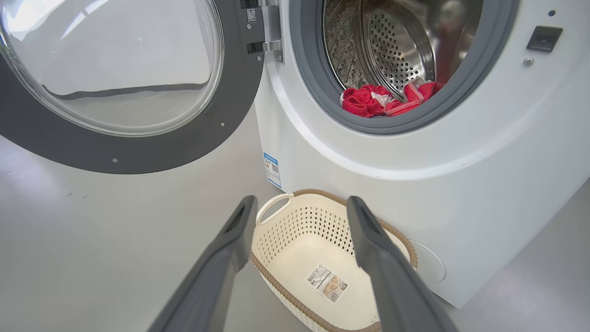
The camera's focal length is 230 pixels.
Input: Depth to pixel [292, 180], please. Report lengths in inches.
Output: approx. 25.0 inches
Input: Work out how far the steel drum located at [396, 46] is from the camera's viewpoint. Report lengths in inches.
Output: approx. 24.3 inches
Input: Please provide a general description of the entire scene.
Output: A white front-loading washing machine stands with its round door open, and red fabric rests at the lower edge of the drum opening. A cream-coloured perforated basket with a brown rim sits on the pale floor in front of it. Two dark gripper fingers extend into view from the bottom of the photo.
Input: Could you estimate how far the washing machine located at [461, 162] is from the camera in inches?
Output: approx. 11.8 inches
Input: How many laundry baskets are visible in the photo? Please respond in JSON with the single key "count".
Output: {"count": 1}
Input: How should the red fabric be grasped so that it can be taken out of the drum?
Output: Pinch a loose fold and pull gently.
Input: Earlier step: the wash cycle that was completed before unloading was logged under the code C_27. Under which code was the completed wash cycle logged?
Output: C_27
